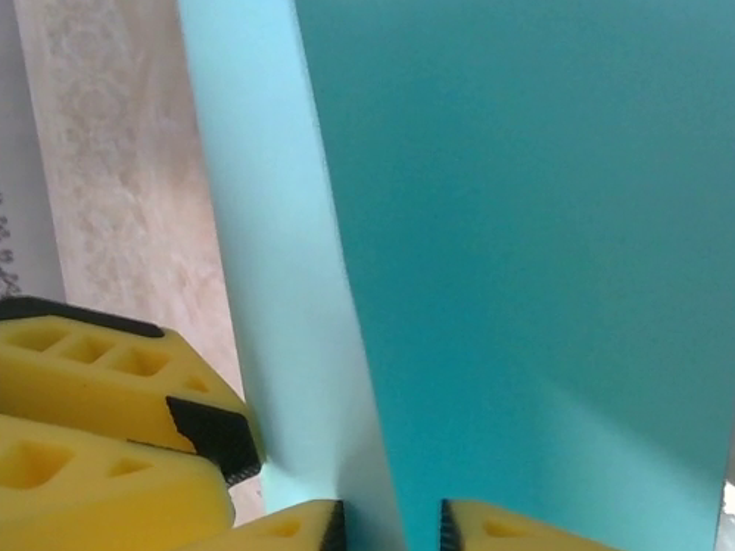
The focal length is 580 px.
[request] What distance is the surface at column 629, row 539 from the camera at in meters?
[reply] 0.105 m from the camera.
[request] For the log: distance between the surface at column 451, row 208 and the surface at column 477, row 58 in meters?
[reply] approx 0.031 m
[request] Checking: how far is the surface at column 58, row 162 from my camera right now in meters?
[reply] I'd estimate 0.511 m.
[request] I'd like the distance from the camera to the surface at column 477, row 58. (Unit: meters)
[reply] I'd estimate 0.118 m.
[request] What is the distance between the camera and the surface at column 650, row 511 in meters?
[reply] Close to 0.101 m.
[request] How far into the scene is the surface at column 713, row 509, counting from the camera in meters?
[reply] About 0.092 m from the camera.
